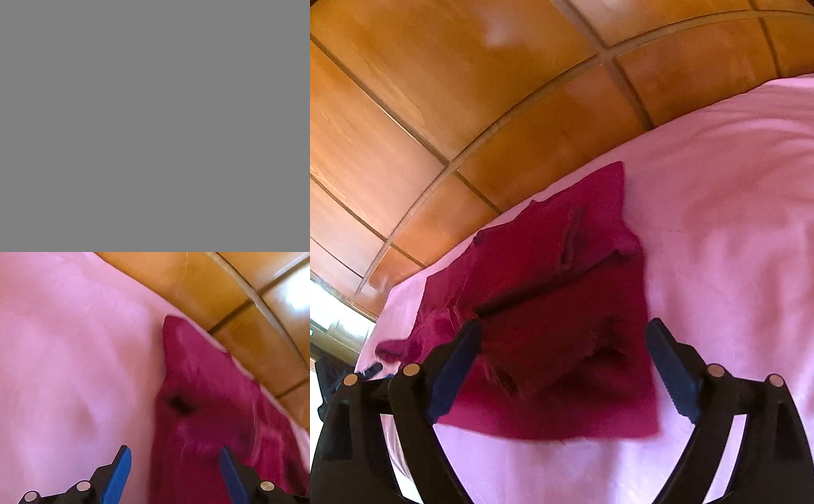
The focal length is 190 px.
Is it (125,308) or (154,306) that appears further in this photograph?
(154,306)

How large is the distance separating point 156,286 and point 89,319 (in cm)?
28.4

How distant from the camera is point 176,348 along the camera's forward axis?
0.237 meters

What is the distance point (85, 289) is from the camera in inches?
9.45

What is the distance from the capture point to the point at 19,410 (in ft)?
0.384

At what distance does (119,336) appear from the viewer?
0.738 feet

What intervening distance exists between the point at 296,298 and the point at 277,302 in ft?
0.193

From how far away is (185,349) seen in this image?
0.241 metres

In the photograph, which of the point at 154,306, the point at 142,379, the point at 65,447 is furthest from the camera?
the point at 154,306

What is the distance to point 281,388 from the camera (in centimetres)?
57.3

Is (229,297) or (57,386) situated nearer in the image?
(57,386)

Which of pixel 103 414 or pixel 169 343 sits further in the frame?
pixel 169 343

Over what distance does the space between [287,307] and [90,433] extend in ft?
1.679

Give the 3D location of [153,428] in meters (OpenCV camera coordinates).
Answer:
(-0.002, 0.048, 0.177)

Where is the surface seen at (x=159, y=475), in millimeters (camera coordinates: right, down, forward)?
(3, 84, 151)

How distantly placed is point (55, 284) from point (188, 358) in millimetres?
209

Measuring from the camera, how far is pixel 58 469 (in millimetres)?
112

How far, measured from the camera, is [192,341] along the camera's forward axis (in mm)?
266

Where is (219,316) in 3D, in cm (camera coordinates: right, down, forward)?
(16.1, -16.3, 45.5)

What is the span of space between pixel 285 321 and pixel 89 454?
0.532 m

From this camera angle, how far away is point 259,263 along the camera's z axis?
0.334 m

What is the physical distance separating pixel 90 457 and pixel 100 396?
0.055 metres

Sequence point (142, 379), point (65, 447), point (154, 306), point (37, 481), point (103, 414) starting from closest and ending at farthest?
point (37, 481)
point (65, 447)
point (103, 414)
point (142, 379)
point (154, 306)
